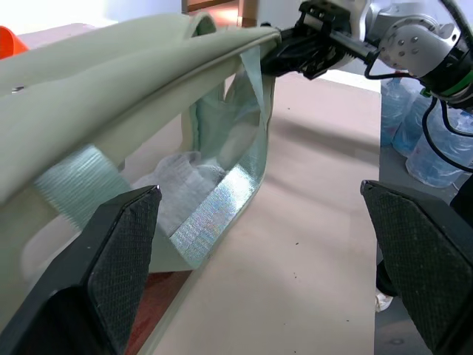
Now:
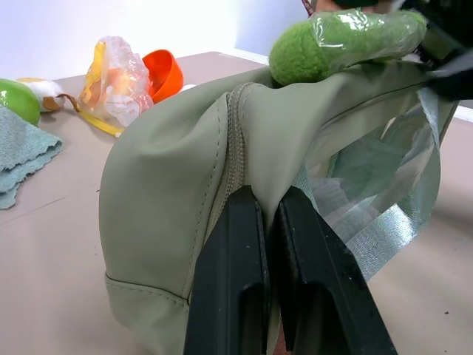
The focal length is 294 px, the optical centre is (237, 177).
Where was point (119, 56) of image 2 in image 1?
out of view
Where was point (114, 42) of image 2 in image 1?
out of view
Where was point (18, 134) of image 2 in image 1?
out of view
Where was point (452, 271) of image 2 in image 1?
[304, 209]
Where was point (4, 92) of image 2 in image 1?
out of view
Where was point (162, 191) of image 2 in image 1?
out of view
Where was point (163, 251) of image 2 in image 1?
out of view
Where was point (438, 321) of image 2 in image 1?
[291, 251]
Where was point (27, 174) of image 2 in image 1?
out of view
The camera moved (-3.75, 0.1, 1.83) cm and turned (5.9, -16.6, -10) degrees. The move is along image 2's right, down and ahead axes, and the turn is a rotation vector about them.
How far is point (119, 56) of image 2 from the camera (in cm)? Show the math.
Match in image 1: out of view, so can't triangulate
Estimated depth ≈ 37.7 cm
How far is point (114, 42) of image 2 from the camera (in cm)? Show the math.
Match in image 1: out of view, so can't triangulate
Estimated depth ≈ 38.4 cm
